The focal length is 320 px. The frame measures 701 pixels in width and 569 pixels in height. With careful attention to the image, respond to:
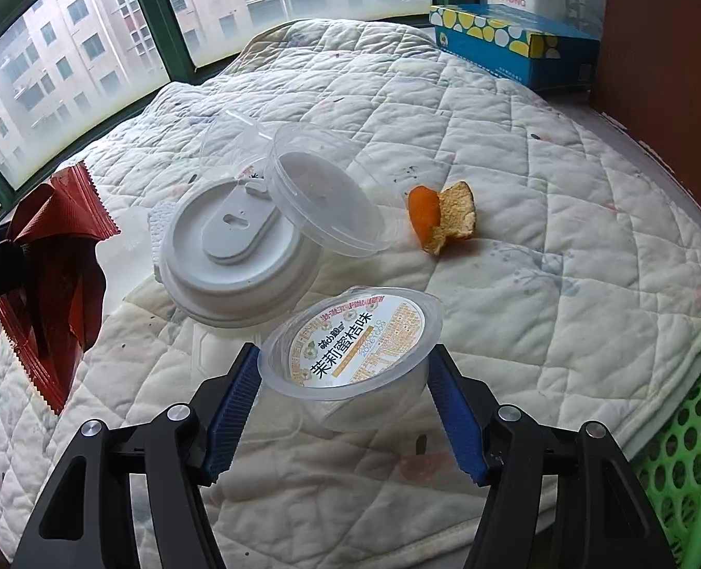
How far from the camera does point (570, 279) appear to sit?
0.159 metres

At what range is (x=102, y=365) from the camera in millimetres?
175

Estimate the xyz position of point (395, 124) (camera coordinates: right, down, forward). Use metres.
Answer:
(0.043, -0.149, 0.270)

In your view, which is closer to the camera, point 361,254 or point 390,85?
point 361,254

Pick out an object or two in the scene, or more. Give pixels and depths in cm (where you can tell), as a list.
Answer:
- sealed clear jelly cup (352, 348)
- clear tub (321, 193)
- white cup lid (233, 255): 14.1 cm

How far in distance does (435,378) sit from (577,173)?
0.741 feet

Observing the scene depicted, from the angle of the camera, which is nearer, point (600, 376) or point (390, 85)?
point (600, 376)

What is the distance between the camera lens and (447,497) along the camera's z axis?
0.372 ft

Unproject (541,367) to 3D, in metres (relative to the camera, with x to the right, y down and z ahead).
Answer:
(0.097, 0.043, 0.137)

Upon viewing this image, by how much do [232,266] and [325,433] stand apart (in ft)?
0.294

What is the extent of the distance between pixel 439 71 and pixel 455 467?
0.419 m

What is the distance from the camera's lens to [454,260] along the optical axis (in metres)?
0.180

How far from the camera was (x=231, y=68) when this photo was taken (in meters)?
0.460

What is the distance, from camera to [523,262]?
0.171m

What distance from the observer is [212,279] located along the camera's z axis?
0.441 ft

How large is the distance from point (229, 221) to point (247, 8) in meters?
0.600

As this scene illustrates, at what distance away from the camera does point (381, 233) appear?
0.657 ft
